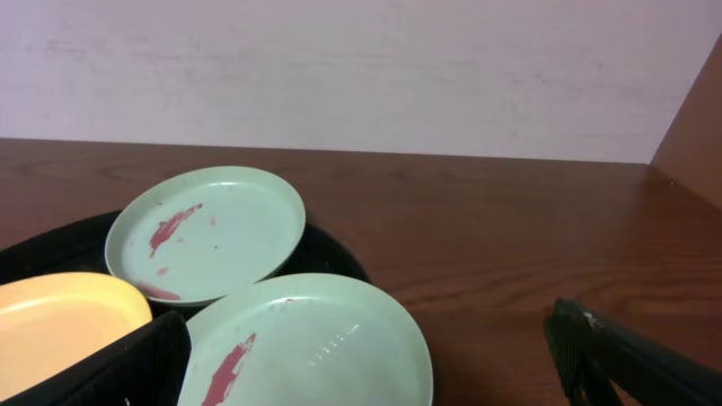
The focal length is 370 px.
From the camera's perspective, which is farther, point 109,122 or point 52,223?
point 109,122

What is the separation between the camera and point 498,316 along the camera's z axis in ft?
1.009

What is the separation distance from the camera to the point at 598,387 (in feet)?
0.228

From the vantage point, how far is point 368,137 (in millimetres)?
571

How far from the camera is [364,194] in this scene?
0.474m

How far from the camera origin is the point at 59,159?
1.725 ft

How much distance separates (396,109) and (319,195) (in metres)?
0.187

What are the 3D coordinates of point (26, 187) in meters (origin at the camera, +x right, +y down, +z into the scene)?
(-0.418, -0.017, 0.457)

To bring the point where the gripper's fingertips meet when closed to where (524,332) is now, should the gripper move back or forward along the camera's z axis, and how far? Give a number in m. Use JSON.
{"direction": "forward", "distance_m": 0.200}

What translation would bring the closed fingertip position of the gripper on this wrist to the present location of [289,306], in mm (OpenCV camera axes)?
(-53, 47, 192)

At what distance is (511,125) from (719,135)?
0.265 m

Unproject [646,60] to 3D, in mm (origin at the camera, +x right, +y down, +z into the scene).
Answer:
(410, -200, 513)

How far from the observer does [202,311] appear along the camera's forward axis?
0.269 meters

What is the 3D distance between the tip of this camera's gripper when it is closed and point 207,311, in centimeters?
21.3

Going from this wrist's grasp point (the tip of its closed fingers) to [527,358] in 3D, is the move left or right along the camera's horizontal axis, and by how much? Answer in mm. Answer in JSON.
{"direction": "right", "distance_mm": 128}

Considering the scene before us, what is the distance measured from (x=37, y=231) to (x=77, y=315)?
0.164m

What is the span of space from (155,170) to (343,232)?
299 millimetres

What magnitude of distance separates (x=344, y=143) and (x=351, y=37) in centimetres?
15.5

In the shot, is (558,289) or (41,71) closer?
(558,289)

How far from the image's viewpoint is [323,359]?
0.831 feet

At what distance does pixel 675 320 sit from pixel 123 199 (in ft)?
1.914

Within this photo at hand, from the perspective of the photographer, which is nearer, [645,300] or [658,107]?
[645,300]

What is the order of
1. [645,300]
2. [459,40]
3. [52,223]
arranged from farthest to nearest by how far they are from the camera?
[459,40] → [52,223] → [645,300]

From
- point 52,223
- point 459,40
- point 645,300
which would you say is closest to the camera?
point 645,300

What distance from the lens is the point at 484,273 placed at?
1.159 ft

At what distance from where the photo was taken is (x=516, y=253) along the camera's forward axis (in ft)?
1.258

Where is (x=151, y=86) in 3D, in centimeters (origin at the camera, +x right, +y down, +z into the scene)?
(-30.0, -16.8, 52.9)
